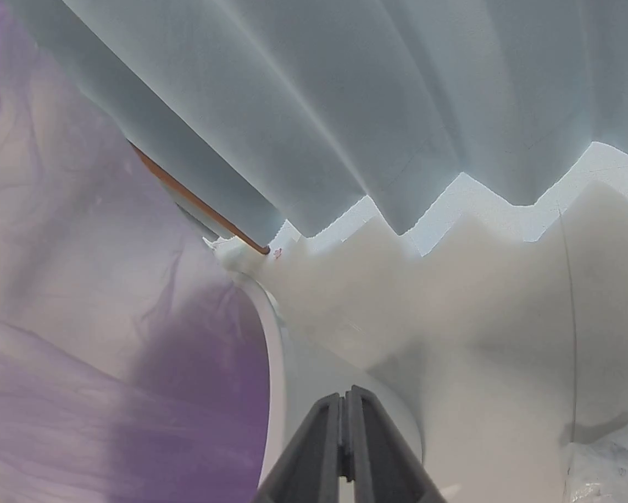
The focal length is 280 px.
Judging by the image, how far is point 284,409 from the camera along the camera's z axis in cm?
11.4

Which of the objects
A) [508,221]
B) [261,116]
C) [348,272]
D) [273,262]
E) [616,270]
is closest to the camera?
[616,270]

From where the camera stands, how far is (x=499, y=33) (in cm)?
16.1

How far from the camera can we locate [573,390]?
186 mm

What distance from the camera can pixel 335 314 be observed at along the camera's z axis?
0.447 m

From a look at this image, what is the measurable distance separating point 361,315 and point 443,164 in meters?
0.252

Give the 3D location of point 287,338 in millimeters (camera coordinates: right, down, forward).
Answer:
(-14, 44, 143)

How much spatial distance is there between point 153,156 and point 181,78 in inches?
7.85

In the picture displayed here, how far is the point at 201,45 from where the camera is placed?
334mm

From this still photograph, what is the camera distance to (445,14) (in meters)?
0.174

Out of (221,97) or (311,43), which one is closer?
(311,43)

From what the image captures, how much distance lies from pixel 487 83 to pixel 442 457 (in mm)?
368

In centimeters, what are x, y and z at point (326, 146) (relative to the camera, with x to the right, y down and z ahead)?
(1.8, -17.6, 46.4)

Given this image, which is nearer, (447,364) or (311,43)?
(311,43)

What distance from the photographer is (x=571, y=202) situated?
27.7 cm

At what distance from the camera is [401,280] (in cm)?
40.0

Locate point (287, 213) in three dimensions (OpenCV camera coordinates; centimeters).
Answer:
(-5.0, -6.9, 52.8)

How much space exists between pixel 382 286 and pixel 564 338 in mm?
253

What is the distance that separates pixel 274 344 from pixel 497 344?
0.258 meters

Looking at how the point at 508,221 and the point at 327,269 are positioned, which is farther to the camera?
the point at 327,269

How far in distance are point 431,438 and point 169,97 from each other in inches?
21.46

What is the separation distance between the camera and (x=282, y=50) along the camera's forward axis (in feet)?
0.797

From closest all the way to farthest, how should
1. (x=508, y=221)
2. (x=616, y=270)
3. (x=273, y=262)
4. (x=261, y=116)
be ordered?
(x=616, y=270)
(x=508, y=221)
(x=261, y=116)
(x=273, y=262)
